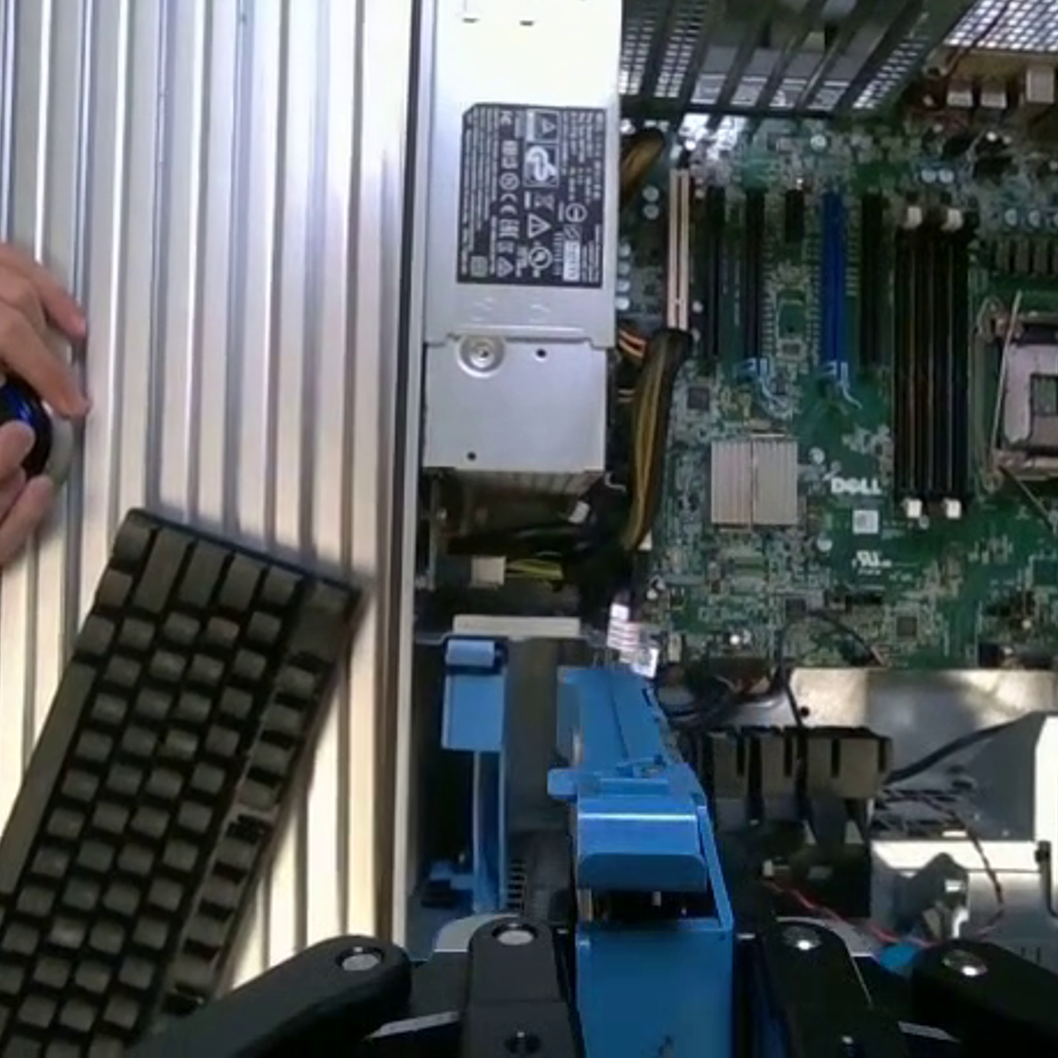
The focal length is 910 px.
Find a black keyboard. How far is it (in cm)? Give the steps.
Position in the image: (153, 784)
Endpoints: (25, 776), (256, 868)
Span in pixels = √((256 - 25)² + (868 - 776)²) = 249 px
Actual span ≈ 12.0 cm
Distance from the camera = focal length · actual span / span in pixels = 910 · 12.0 / 249 = 43.9 cm
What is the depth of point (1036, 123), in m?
0.47
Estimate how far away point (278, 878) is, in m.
0.46
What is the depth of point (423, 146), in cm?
31.4
